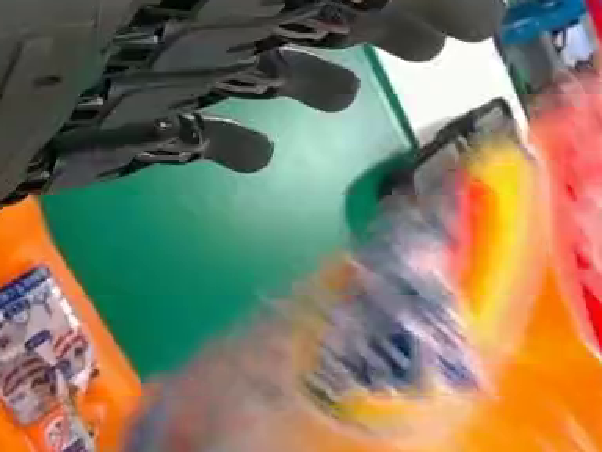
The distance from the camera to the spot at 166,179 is 41.0 cm.
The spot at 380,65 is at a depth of 71.7 cm.
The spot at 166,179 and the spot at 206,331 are 9.4 cm apart.
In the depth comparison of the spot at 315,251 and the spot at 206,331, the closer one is the spot at 206,331.
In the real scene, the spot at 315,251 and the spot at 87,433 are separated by 29.7 cm, point to point.
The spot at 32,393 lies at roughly 24.8 cm from the camera.
